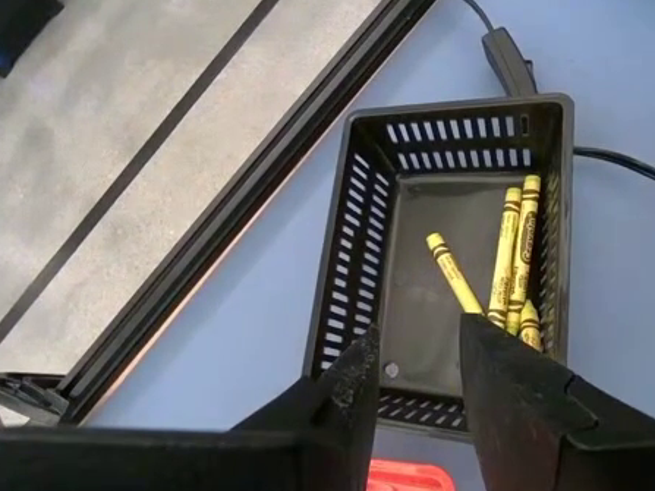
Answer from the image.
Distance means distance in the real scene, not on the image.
1. Straight-line distance, the spot at pixel (501, 69) to the spot at pixel (569, 144)? Reply in plain English.
Straight line: 3.0 inches.
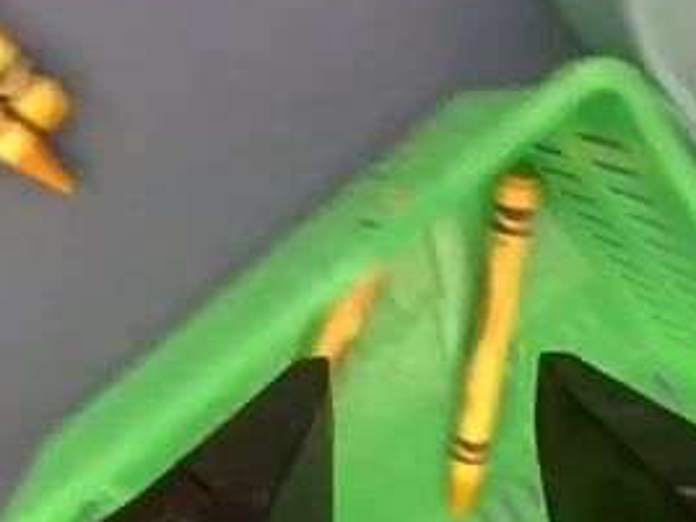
2. Straight-line distance, the spot at pixel (377, 138) to the spot at pixel (97, 193)? Reply in plain English.
Straight line: 2.4 inches.
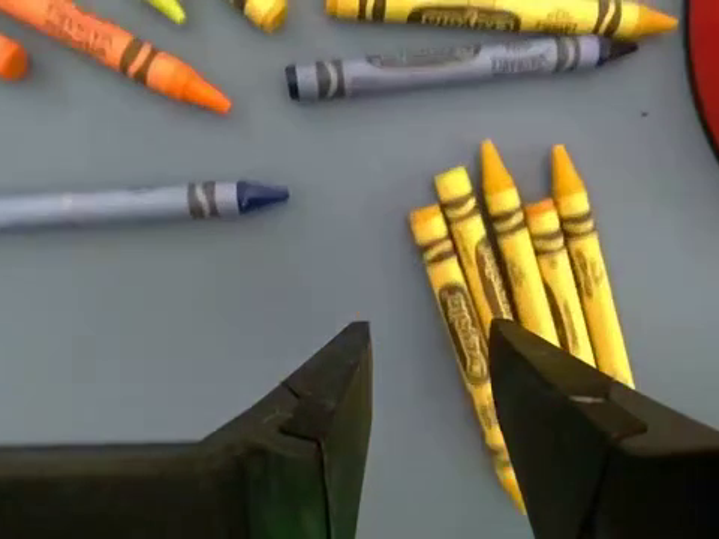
3. Straight-line distance, the spot at pixel (8, 298) to the spot at pixel (620, 62)? Reply in plain English.
Straight line: 6.7 inches.
